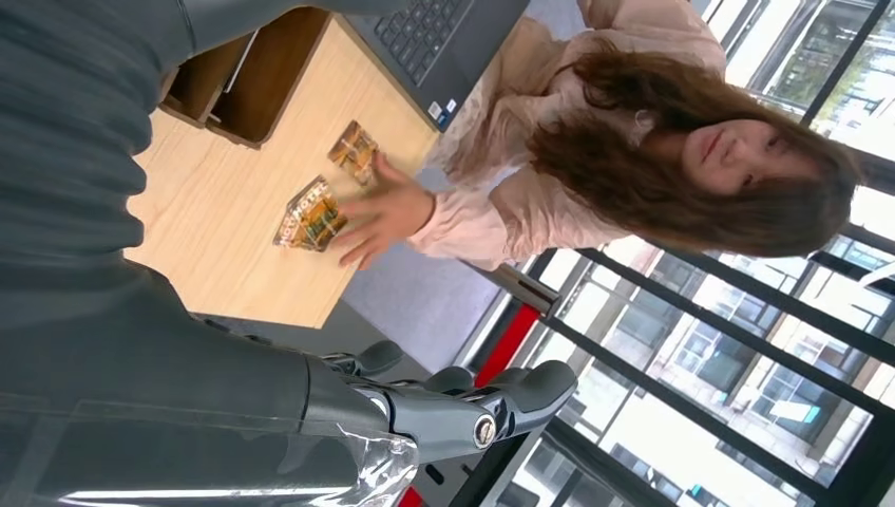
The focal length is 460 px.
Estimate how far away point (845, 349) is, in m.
2.396
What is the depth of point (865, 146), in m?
2.496
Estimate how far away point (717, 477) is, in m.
2.588
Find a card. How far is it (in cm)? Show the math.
Location: (353, 152)
Endpoints: (347, 171), (373, 140)
Size in pixels = sqrt((373 - 347)**2 + (171 - 140)**2) = 40 px
Actual size ~ 5.0 cm
Distance = focal length * actual size / size in pixels = 460 * 5.0 / 40 = 57.5 cm
